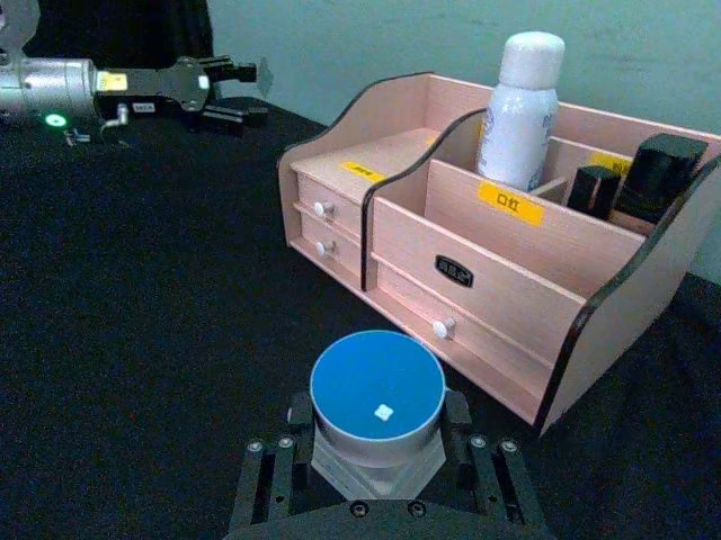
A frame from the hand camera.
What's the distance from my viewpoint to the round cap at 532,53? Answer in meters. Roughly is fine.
0.26
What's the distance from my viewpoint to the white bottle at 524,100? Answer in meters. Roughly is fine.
0.28
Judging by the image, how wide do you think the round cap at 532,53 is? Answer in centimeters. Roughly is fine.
3
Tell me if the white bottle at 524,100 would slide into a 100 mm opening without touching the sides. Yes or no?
yes
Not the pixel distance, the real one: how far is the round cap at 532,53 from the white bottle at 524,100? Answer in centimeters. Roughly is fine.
3
